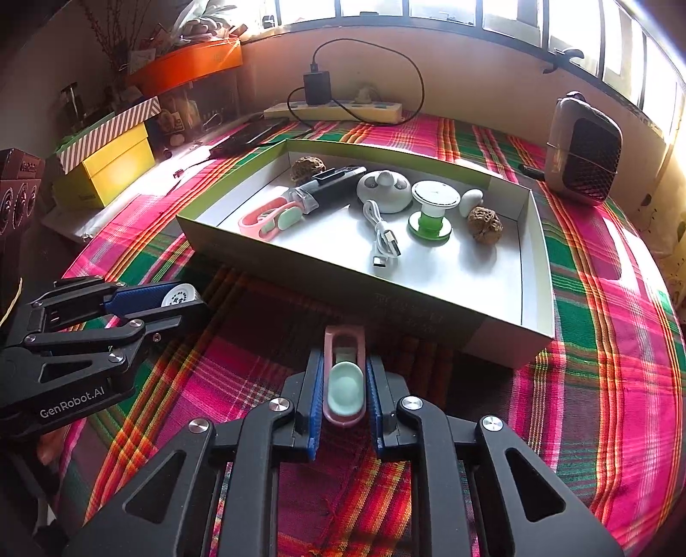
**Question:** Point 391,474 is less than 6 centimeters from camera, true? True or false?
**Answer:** false

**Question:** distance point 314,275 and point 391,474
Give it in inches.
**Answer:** about 4.0 inches

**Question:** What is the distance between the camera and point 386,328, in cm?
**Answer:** about 13.9 centimeters

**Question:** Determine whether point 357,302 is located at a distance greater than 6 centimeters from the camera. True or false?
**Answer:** true

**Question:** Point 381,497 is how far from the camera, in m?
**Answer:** about 0.085 meters

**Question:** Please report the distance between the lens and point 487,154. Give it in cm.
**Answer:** about 29.9 centimeters

